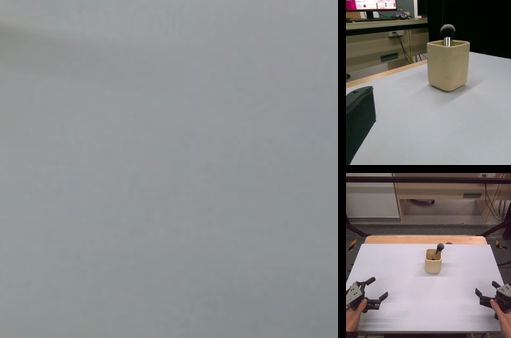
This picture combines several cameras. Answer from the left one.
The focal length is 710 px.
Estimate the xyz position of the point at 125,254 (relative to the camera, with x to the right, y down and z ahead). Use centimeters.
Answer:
(-1.4, 2.7, 22.1)

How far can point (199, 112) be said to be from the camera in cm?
28.1

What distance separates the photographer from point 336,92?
29.3 centimetres

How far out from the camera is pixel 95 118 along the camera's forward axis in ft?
0.910

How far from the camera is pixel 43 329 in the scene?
7.77 inches

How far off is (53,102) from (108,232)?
7.9 cm

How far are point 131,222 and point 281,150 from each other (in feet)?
0.216

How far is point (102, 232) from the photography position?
9.00 inches

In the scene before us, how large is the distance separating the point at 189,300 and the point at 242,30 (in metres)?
0.164

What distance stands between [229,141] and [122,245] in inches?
2.62

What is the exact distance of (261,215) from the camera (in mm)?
236

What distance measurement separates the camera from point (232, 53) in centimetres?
31.7

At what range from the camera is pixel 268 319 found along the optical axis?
0.667 ft

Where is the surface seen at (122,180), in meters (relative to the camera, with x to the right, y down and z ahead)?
(-0.017, 0.004, 0.249)

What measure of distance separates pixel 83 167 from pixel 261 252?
0.234ft

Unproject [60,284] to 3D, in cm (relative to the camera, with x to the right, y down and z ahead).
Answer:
(-3.3, 3.4, 21.1)

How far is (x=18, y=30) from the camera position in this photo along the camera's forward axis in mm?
331

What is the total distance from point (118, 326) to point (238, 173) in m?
0.078
